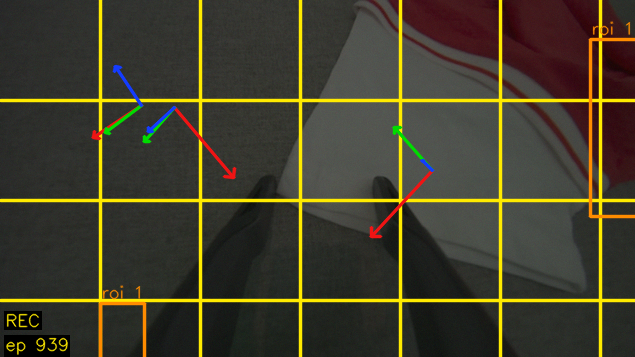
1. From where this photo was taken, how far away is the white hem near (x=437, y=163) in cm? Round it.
Looks like 11 centimeters.
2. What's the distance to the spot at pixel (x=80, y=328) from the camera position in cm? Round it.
I'd estimate 7 centimeters.
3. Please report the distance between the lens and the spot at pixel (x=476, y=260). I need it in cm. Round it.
Depth: 10 centimeters.
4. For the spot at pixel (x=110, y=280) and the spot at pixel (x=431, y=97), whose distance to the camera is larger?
the spot at pixel (x=431, y=97)
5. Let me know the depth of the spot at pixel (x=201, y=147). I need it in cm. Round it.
Looks like 10 centimeters.
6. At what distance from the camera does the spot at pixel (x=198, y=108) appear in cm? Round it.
It's about 11 centimeters away.
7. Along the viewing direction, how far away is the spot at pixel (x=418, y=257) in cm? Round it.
It's 7 centimeters away.
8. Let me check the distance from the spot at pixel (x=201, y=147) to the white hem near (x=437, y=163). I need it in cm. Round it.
That's roughly 10 centimeters.
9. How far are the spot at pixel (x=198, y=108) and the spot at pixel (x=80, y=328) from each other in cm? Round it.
Somewhere around 9 centimeters.
